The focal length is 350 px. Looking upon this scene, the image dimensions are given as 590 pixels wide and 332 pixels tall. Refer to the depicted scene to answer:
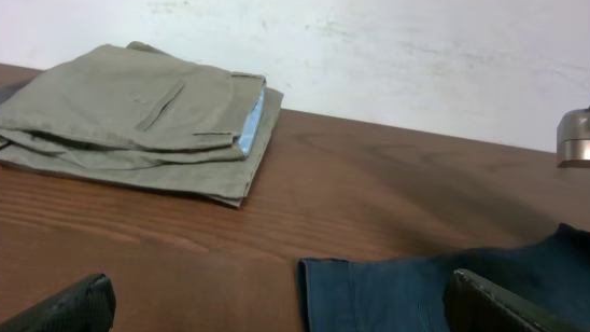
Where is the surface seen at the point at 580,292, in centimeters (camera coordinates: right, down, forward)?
(27.7, 12.3, 34.8)

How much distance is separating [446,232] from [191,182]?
0.950ft

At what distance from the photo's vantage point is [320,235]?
359 mm

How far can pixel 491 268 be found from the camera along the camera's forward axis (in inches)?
13.98

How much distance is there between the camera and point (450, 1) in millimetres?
528

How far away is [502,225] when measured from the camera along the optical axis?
1.435 feet

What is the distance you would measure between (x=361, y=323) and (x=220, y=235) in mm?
147

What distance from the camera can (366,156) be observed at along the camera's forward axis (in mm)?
521

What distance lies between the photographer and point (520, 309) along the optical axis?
7.1 centimetres

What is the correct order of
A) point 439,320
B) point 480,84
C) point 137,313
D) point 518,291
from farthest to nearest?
point 480,84, point 518,291, point 439,320, point 137,313

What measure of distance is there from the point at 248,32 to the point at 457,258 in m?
0.427

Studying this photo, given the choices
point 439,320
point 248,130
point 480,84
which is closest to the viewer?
point 439,320

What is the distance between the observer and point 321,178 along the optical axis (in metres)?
0.450

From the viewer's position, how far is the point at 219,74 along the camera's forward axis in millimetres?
512

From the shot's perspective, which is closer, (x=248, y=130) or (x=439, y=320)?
(x=439, y=320)

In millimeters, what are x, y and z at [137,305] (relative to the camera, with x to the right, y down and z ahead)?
(-117, 104, 254)

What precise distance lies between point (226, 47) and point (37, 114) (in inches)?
11.47

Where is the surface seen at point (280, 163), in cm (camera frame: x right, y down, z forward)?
(-2.0, -0.4, 46.1)

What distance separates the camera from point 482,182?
521mm

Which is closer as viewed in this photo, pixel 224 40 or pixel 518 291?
pixel 518 291

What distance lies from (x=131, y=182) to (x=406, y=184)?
0.341 m

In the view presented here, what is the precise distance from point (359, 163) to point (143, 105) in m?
0.298

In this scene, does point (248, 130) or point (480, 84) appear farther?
point (480, 84)
